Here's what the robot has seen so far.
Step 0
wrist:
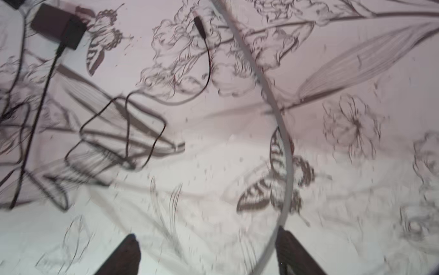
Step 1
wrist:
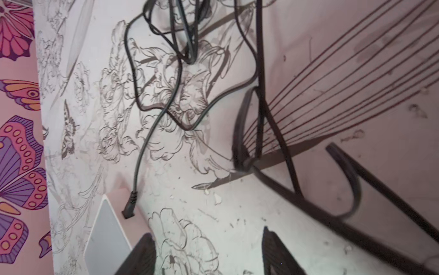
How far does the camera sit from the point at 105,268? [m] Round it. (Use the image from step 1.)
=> 0.21 meters
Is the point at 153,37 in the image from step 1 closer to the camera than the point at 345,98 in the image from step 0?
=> Yes
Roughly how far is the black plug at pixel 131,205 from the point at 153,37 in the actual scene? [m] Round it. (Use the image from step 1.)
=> 0.14 meters
